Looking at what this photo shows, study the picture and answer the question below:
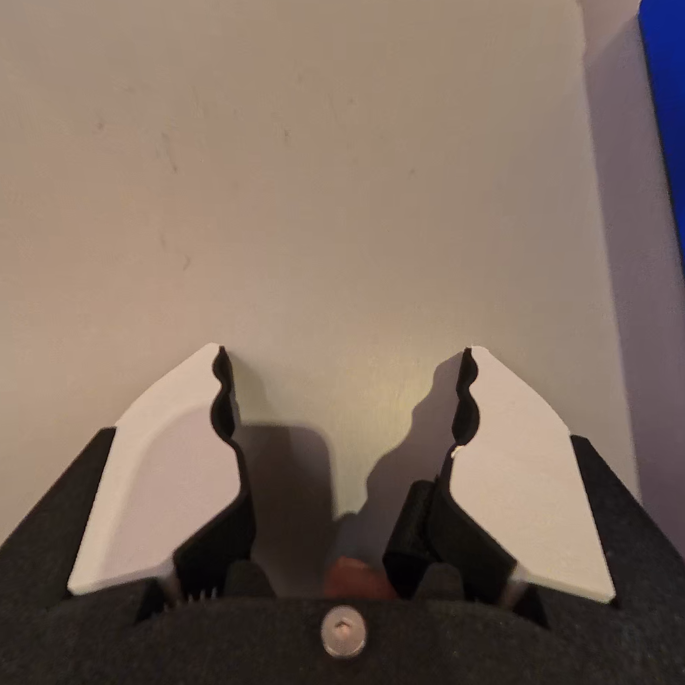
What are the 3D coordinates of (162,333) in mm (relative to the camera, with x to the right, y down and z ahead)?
(-69, -3, 146)

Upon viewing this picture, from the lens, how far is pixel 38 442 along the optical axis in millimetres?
136

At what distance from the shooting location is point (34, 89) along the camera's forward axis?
0.174 metres

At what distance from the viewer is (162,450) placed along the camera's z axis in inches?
3.13

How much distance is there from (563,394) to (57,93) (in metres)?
0.244

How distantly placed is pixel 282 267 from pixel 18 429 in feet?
0.376

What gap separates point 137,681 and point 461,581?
45mm

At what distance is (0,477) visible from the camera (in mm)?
133

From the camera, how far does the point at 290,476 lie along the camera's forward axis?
0.132m

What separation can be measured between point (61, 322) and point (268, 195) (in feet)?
0.311

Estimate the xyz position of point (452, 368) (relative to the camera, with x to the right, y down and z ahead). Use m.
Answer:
(0.042, 0.011, 0.142)

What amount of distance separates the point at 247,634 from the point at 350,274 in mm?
125

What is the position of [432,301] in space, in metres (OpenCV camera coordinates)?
(0.036, -0.015, 0.149)

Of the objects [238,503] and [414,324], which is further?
[414,324]

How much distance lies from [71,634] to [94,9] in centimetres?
24.4

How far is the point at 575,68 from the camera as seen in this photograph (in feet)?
0.575

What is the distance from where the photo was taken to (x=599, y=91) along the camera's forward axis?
172 millimetres

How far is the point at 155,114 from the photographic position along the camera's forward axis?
0.170 m

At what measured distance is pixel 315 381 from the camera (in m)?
0.141
